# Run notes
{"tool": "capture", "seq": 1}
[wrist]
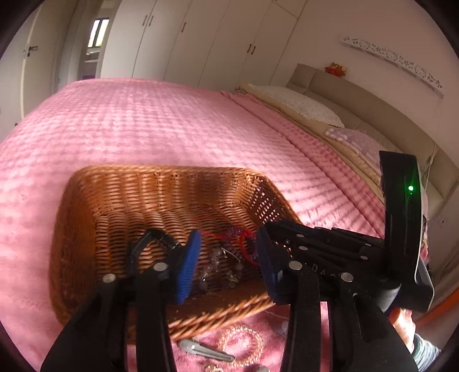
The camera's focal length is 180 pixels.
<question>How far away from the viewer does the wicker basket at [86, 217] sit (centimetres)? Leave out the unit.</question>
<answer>15.3</answer>
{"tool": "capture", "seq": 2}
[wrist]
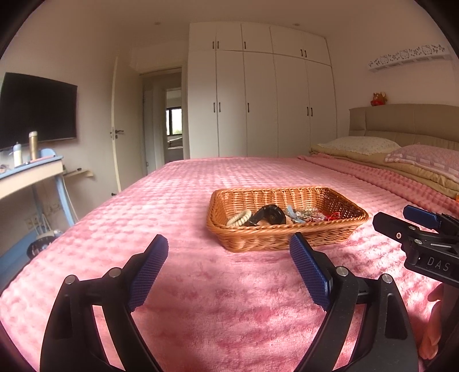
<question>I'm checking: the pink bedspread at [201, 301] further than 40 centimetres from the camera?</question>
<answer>No</answer>
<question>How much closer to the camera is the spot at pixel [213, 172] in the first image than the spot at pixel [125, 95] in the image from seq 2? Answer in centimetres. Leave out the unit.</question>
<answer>167.0</answer>
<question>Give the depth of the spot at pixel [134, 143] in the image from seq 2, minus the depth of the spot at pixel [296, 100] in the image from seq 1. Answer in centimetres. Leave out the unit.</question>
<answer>140.5</answer>
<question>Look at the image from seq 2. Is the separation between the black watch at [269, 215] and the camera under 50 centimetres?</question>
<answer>Yes</answer>
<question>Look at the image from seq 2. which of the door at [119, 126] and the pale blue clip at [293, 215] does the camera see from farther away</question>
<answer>door</answer>
